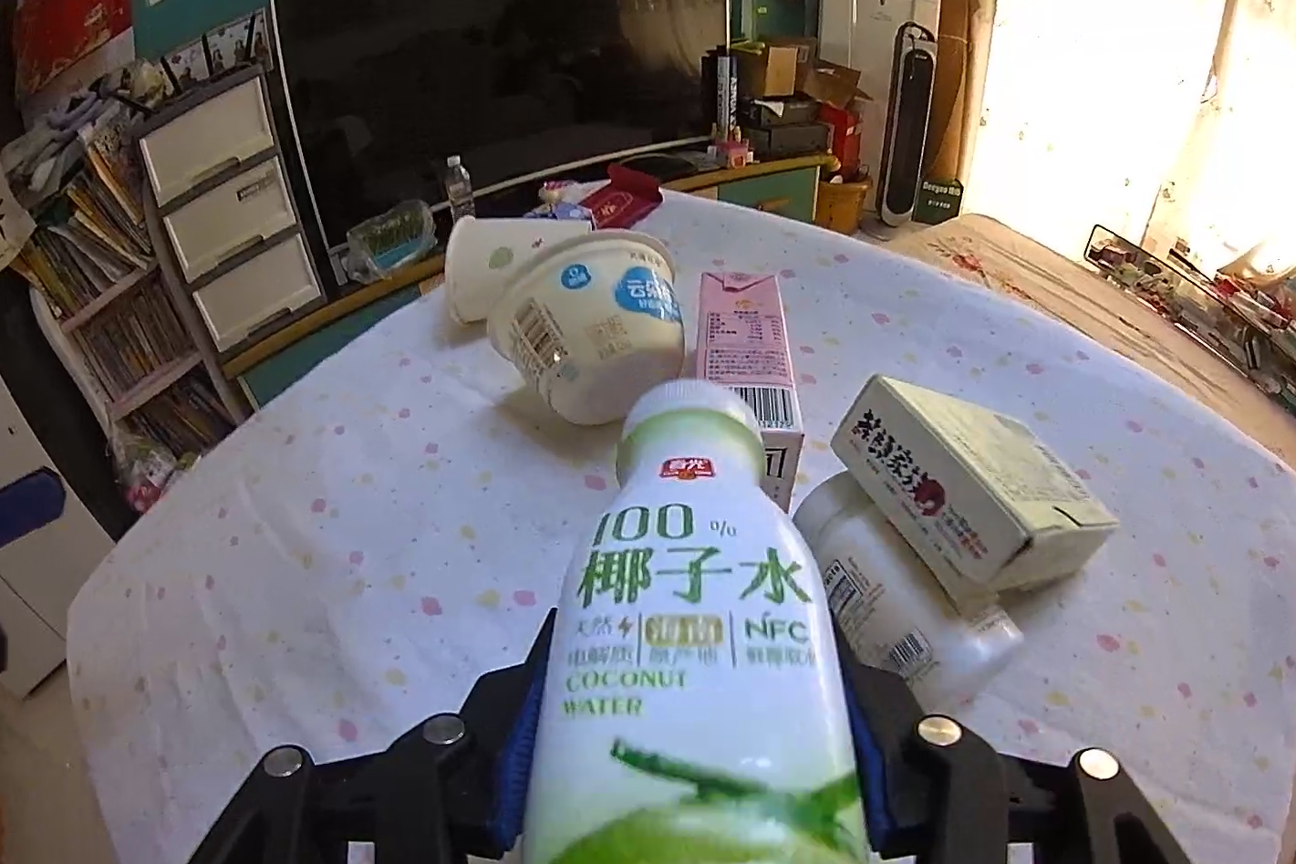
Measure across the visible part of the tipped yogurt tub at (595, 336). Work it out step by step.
Physical size ≈ 8.2 cm
Edges: (520, 376), (673, 265)
Size in pixels = sqrt((673 - 520)^2 + (376 - 265)^2) = 189 px
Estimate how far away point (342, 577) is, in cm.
20.5
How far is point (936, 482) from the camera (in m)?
0.146
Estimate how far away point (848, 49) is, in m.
1.744
